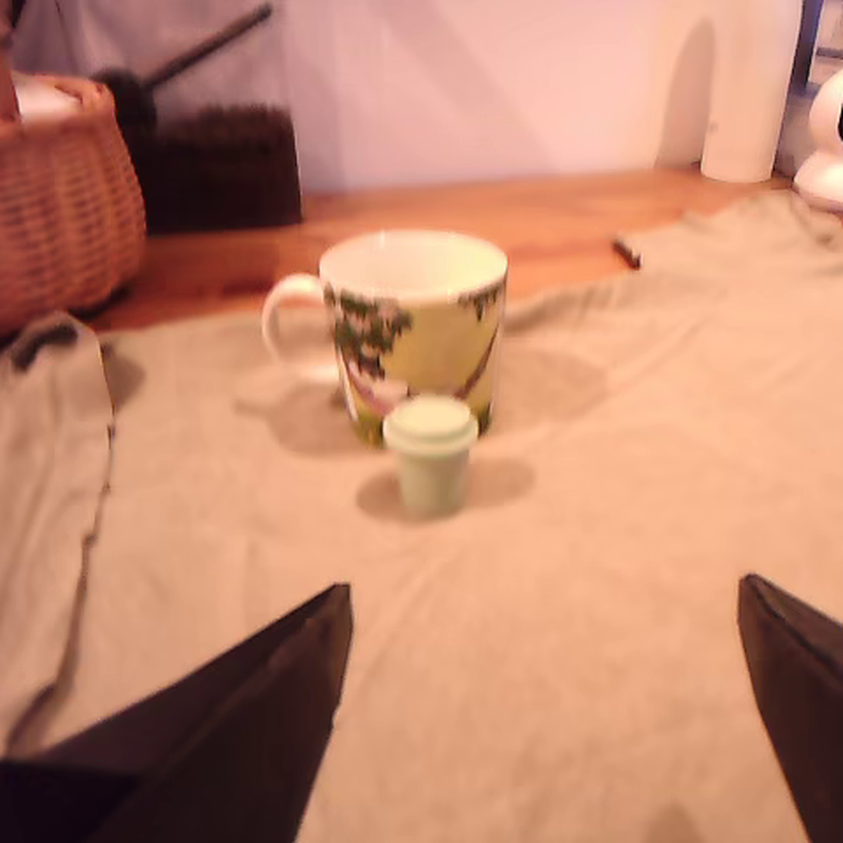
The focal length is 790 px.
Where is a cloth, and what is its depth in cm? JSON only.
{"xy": [785, 475], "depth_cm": 34.9}
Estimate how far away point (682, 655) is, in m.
0.26
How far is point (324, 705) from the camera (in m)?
0.11
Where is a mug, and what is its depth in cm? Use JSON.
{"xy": [413, 325], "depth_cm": 32.0}
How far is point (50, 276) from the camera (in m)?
0.44
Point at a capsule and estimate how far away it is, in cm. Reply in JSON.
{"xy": [431, 453], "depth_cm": 29.5}
